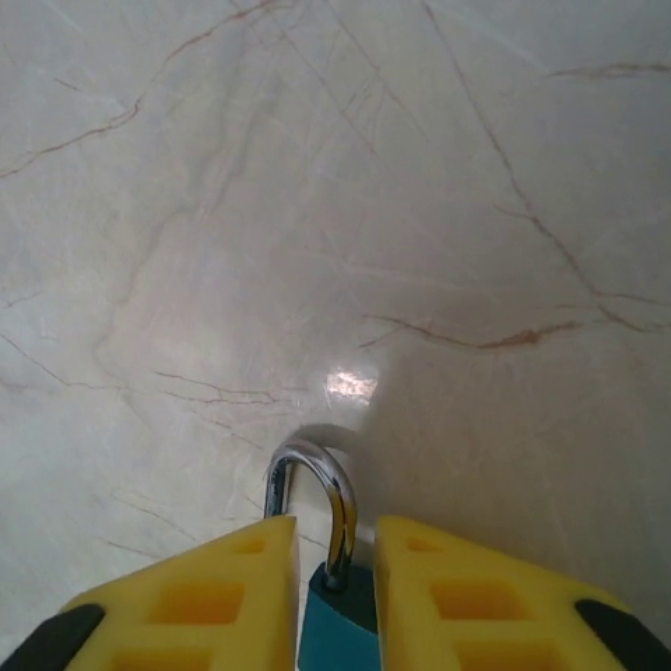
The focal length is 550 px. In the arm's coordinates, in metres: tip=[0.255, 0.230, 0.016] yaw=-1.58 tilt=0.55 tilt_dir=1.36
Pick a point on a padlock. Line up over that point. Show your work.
Padlock: pixel (340, 615)
Going straight down, the gripper lands at: (337, 542)
Offset right in the image ≈ 0.004 m
Offset up in the image ≈ -0.010 m
Image right, in the arm's axes = (cos(yaw), sin(yaw)) = (cos(-1.58), sin(-1.58)) = (-0.009, -1.000)
Image up, in the arm's axes = (-sin(yaw), cos(yaw)) = (1.000, -0.009)
Move = offset right × image right + offset up × image up = 0.004 × (-0.009, -1.000) + (-0.010) × (1.000, -0.009) = (-0.010, -0.004) m
Target = tip + move = (0.255, 0.230) + (-0.010, -0.004) = (0.245, 0.226) m
Distance to move = √((-0.010)² + (-0.004)²) = 0.011 m
Lined up before the move (within 0.02 m)? 0.011 < 0.02, so yes
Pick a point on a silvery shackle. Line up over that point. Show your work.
Silvery shackle: pixel (312, 489)
Going straight down, the gripper lands at: (337, 542)
Offset right in the image ≈ -0.009 m
Offset up in the image ≈ 0.003 m
Image right, in the arm's axes = (cos(yaw), sin(yaw)) = (cos(-1.58), sin(-1.58)) = (-0.009, -1.000)
Image up, in the arm's axes = (-sin(yaw), cos(yaw)) = (1.000, -0.009)
Move = offset right × image right + offset up × image up = -0.009 × (-0.009, -1.000) + 0.003 × (1.000, -0.009) = (0.003, 0.009) m
Target = tip + move = (0.255, 0.230) + (0.003, 0.009) = (0.258, 0.239) m
Distance to move = √(0.003² + 0.009²) = 0.009 m
Lined up before the move (within 0.02 m)? 0.009 < 0.02, so yes
